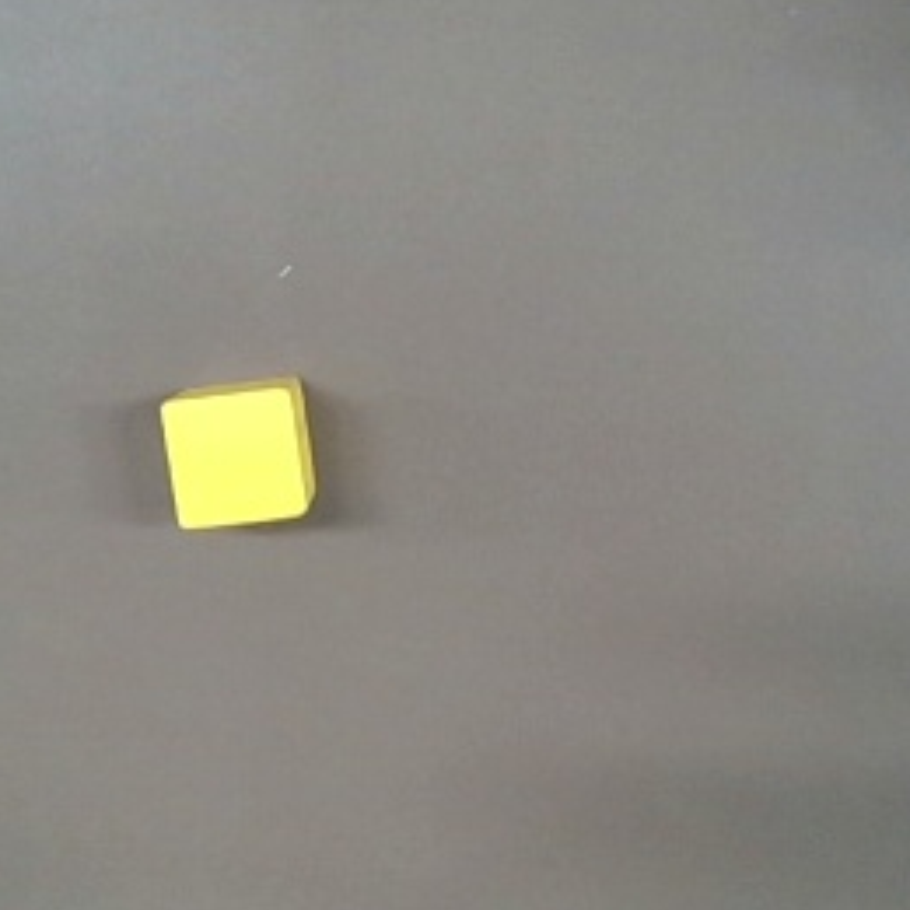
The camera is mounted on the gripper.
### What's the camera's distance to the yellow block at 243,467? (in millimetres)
507 mm

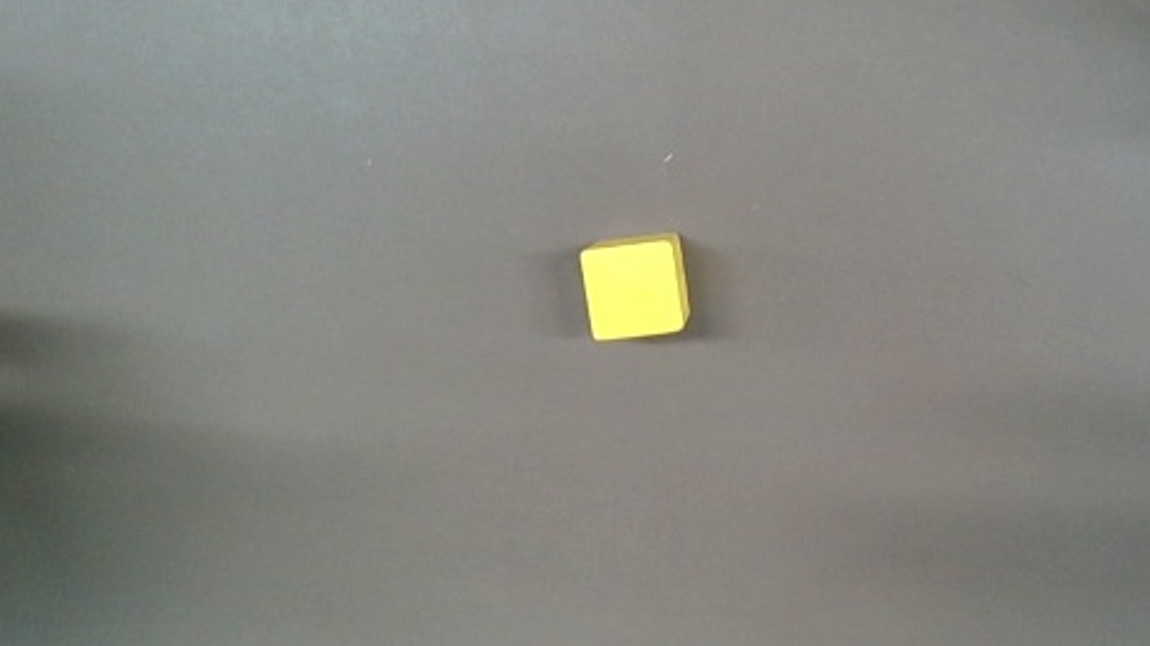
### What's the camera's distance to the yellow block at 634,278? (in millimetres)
505 mm

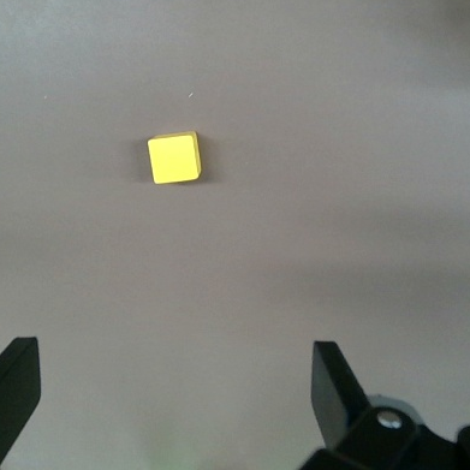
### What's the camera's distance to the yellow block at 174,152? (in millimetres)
503 mm

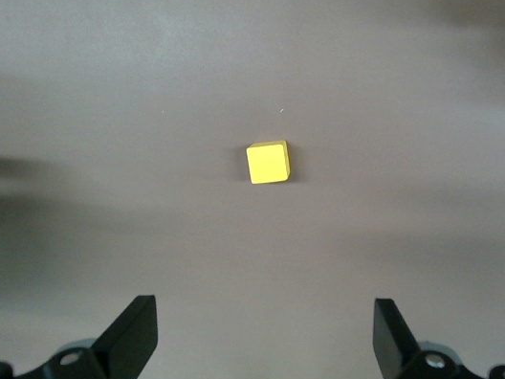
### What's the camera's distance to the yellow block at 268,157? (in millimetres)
489 mm

